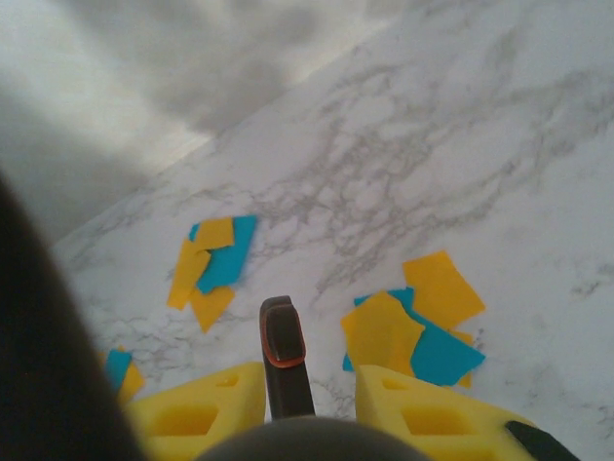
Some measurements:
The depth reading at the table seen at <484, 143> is 12.6 inches.
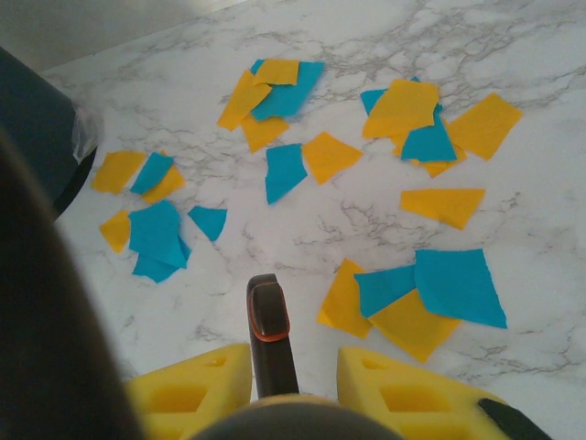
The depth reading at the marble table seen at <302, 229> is 13.5 inches.
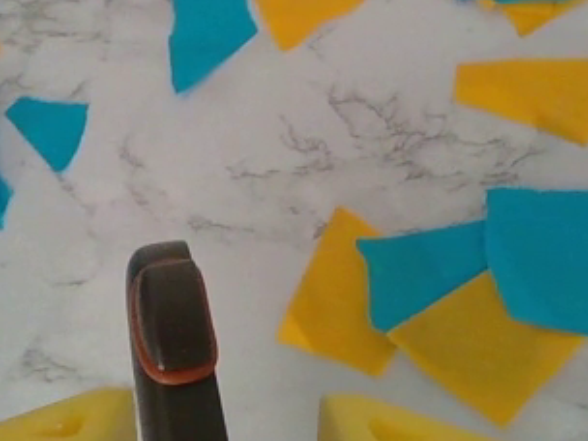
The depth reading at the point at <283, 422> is 12.1 inches.
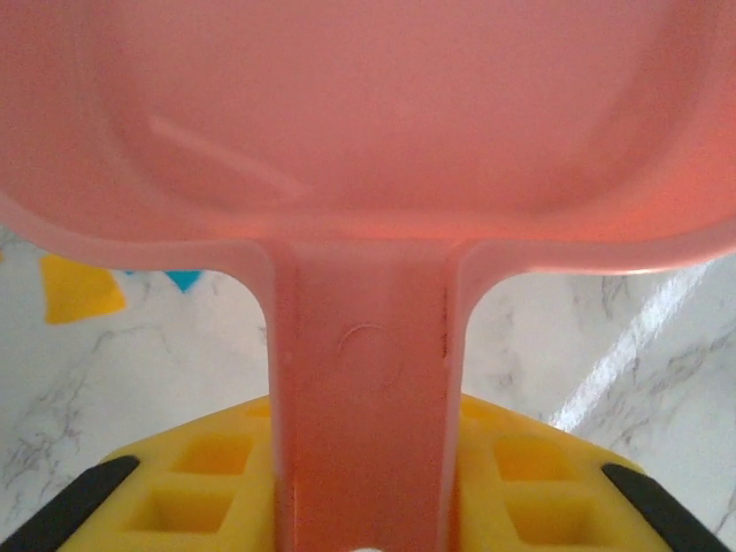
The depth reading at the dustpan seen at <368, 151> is 3.6 inches.
